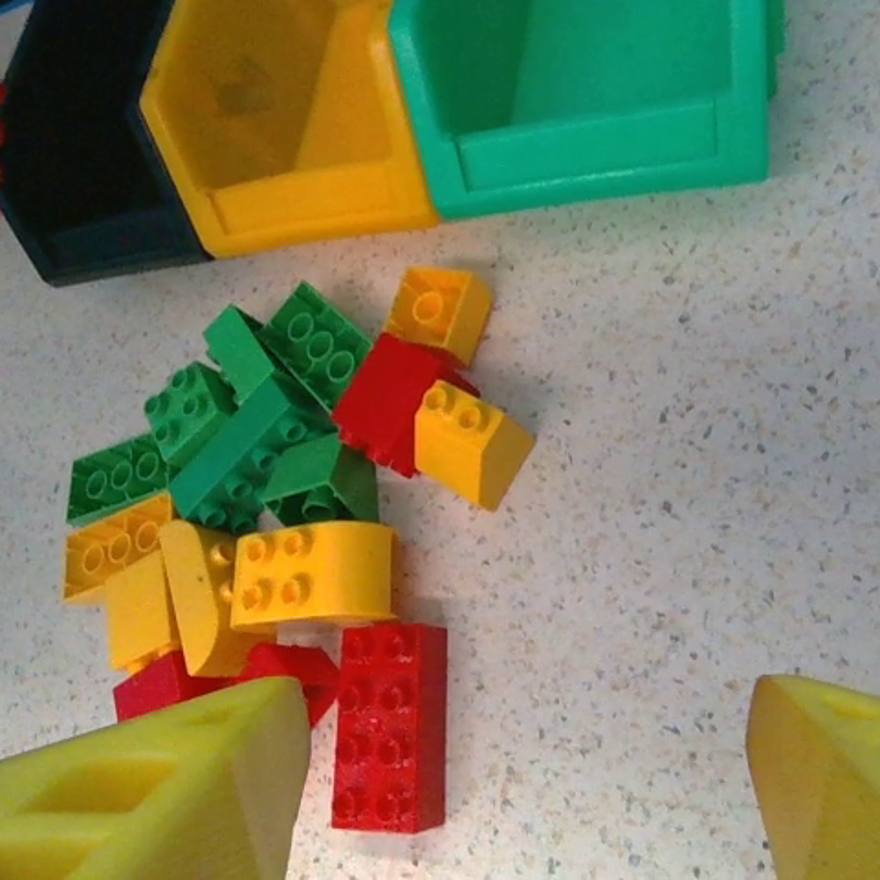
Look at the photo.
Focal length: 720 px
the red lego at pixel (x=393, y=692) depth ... 23.3 cm.
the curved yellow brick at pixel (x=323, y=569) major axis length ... 5.5 cm.
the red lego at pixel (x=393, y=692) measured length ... 6.2 cm.
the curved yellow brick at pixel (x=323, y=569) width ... 3.1 cm.
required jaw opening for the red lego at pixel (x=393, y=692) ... 3.5 cm.
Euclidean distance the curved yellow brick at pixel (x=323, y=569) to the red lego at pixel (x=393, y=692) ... 4.6 cm.
